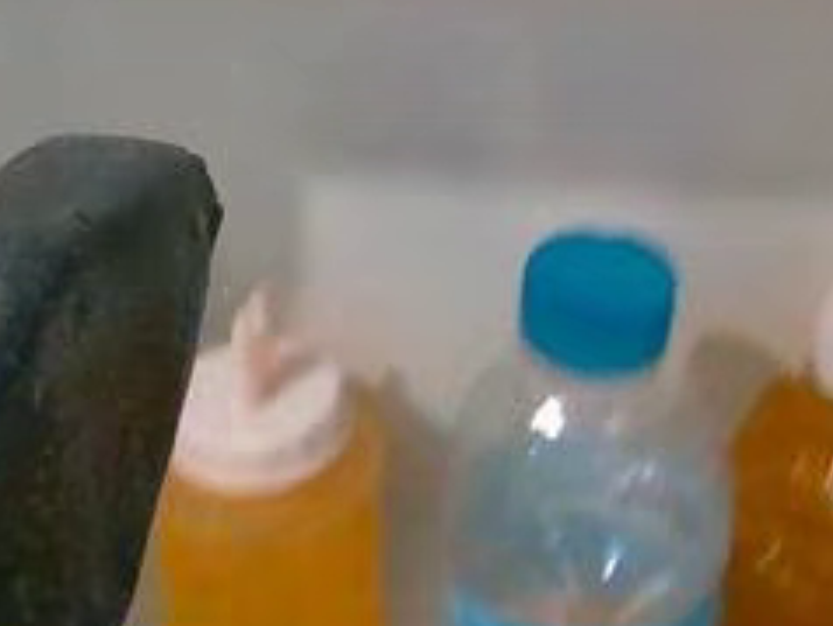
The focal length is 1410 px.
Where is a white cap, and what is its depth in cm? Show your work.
Pixel: (267, 407)
Edge pixels: (193, 477), (312, 358)
Span in pixels = √((312 − 193)² + (477 − 358)²) = 168 px
Physical span ≈ 3.4 cm
Distance = focal length × physical span ÷ span in pixels = 1410 × 3.4 ÷ 168 = 28.5 cm
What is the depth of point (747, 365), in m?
0.313
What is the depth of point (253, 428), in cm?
28.6
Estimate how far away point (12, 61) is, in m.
0.286
